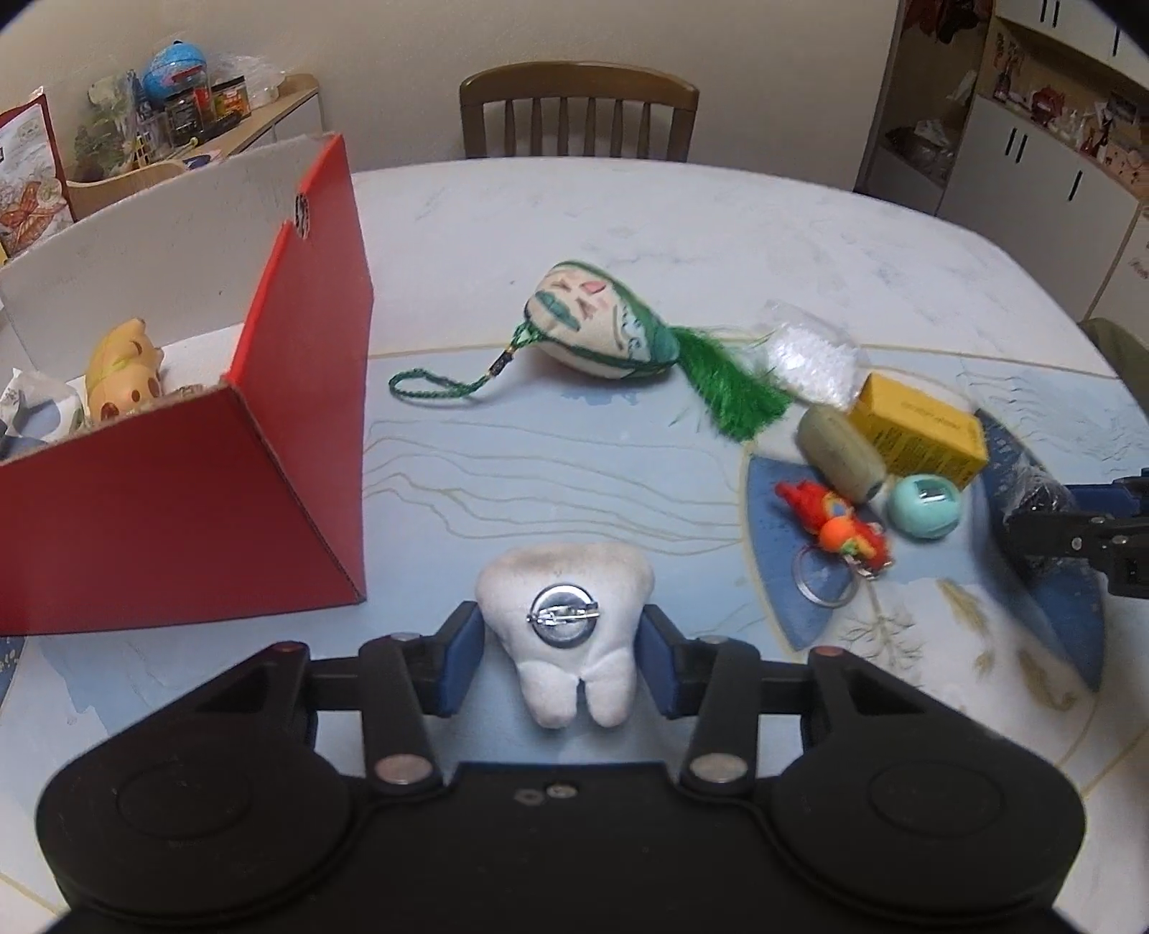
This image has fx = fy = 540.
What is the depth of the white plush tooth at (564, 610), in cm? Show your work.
True span ~ 5.1 cm
Opposite edges: (563, 544), (568, 723)
Span in pixels = sqrt((568 - 563)**2 + (723 - 544)**2) = 179 px
Distance = focal length * true span / span in pixels = 540 * 5.1 / 179 = 15.4 cm
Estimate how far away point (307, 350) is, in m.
0.153
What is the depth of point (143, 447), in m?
0.097
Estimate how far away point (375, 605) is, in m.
0.182
